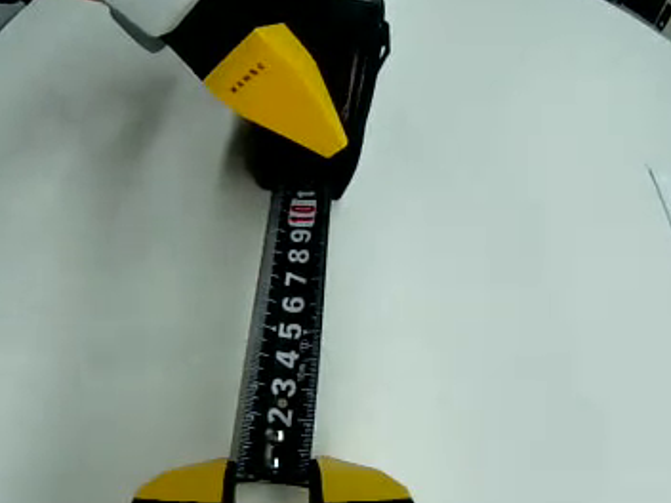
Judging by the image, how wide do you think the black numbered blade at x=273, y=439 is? 2.3 cm
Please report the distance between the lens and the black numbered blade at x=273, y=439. 11.3 cm
